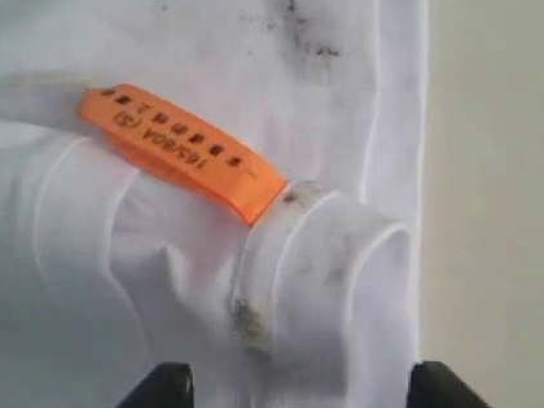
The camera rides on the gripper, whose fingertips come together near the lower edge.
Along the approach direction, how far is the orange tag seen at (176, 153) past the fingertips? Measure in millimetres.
It's 39mm.

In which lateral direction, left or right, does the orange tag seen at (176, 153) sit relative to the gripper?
Left, that's it.

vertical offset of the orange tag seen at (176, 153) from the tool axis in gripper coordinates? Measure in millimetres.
It's 39mm up in the gripper's frame.

